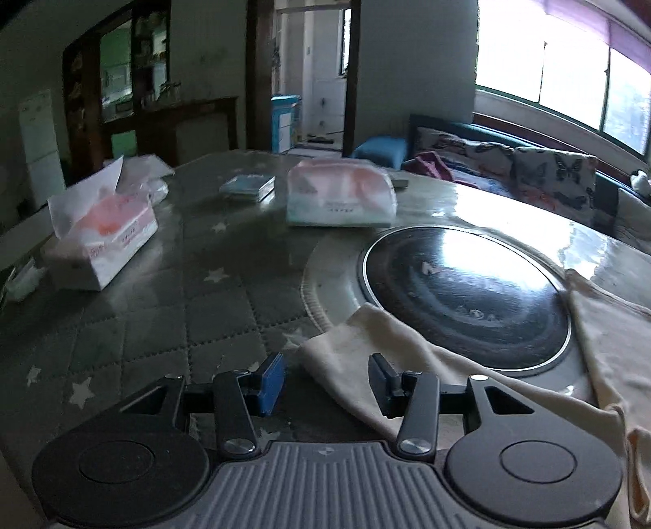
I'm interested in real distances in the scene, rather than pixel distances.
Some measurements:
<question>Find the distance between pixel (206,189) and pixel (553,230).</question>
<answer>606mm</answer>
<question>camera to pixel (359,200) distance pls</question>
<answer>330mm</answer>
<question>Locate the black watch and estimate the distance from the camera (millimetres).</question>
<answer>black watch not visible</answer>
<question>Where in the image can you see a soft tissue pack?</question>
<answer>(341,200)</answer>
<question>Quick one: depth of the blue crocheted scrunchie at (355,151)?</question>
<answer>no blue crocheted scrunchie in this image</answer>
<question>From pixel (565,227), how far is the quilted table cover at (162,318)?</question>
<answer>647mm</answer>
